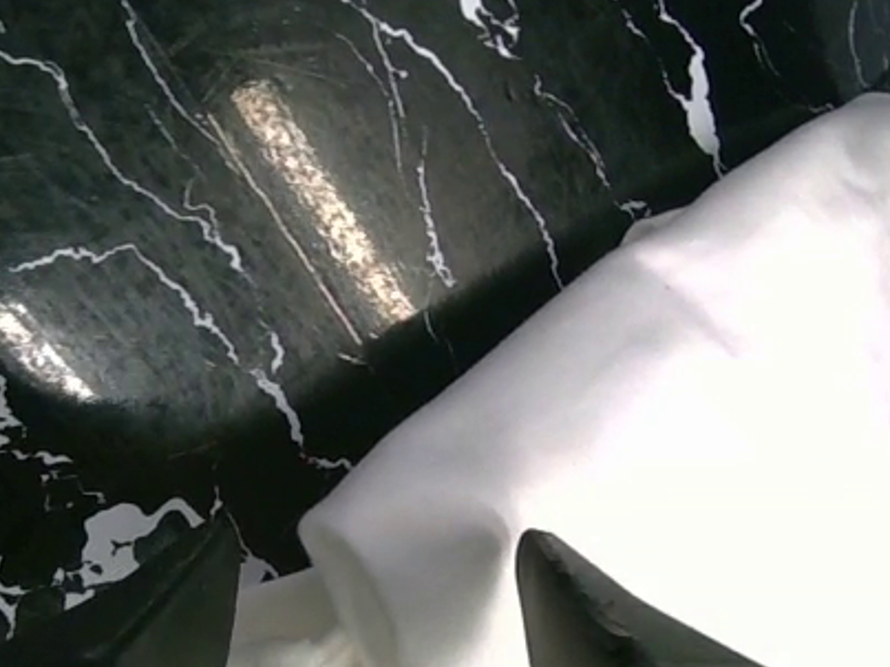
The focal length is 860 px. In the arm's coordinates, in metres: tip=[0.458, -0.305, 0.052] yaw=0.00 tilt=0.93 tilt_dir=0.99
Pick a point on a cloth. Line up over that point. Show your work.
Cloth: pixel (725, 418)
Spot straight below the gripper: (376, 550)
Gap right in the image ≈ 0.099 m
Gap up in the image ≈ 0.017 m
Image right, in the arm's axes = (cos(yaw), sin(yaw)) = (cos(0.00), sin(0.00)) = (1.000, 0.000)
Image up, in the arm's axes = (-sin(yaw), cos(yaw)) = (0.000, 1.000)
Move = gap right × image right + gap up × image up = 0.099 × (1.000, 0.000) + 0.017 × (0.000, 1.000) = (0.099, 0.017) m
New position = tip + move = (0.458, -0.305) + (0.099, 0.017) = (0.557, -0.288) m
Distance to move = √(0.099² + 0.017²) = 0.100 m
Lined up already (within 0.02 m)? 0.100 ≥ 0.02, so no
